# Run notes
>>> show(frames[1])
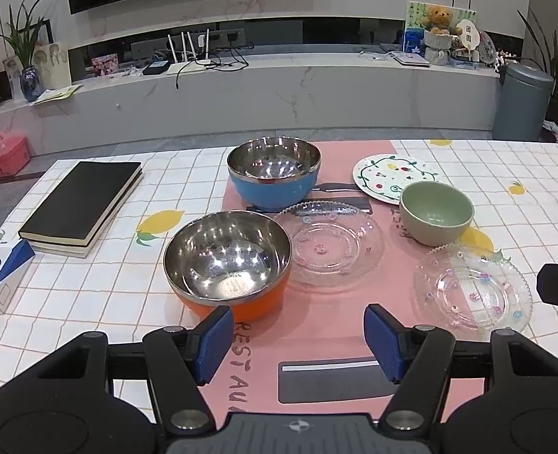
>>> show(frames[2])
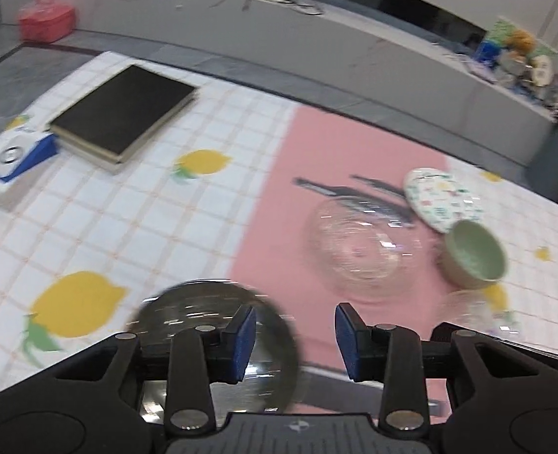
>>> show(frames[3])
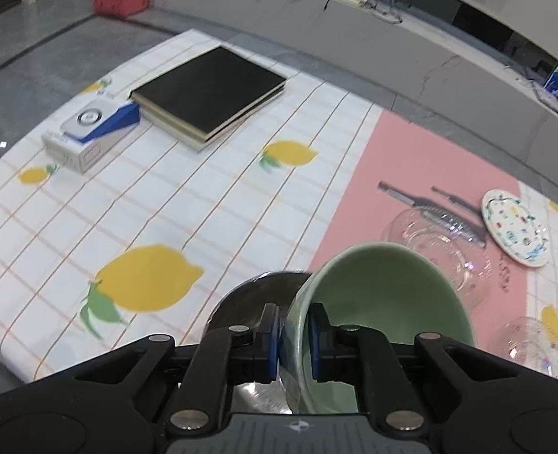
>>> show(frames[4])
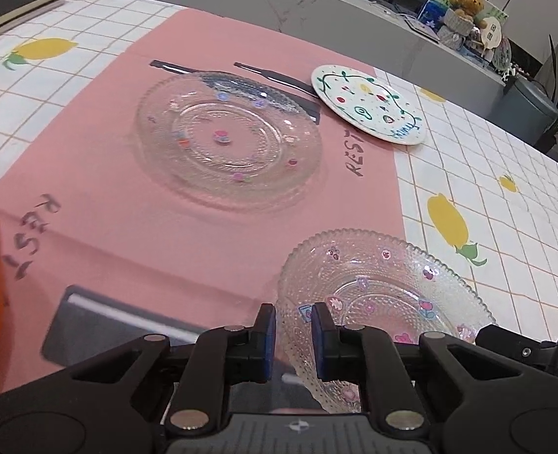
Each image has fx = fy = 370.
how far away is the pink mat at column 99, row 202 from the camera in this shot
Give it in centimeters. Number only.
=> 20.7
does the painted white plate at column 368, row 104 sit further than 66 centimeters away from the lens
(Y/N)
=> N
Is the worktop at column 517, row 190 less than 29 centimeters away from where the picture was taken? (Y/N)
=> N
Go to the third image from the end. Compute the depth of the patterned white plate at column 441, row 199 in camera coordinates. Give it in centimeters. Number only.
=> 53.0
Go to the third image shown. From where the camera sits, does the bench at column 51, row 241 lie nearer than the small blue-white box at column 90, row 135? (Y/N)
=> Y
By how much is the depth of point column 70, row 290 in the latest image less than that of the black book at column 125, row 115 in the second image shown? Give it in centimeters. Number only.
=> 30.0
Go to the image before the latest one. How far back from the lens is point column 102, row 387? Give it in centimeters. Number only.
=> 6.6
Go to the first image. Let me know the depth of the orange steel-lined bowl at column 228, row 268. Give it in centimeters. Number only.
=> 38.7
